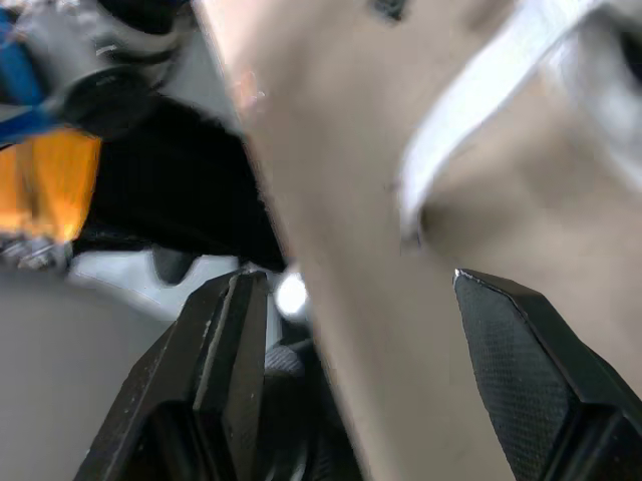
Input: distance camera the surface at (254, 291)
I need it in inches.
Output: 3.2 inches.
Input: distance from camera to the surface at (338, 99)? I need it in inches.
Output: 8.6 inches.
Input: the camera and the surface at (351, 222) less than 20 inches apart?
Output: Yep.
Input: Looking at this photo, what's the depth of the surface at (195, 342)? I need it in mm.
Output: 65 millimetres.
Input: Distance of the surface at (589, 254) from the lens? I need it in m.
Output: 0.120 metres.
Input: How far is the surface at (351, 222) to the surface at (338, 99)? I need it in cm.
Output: 7.5 centimetres.
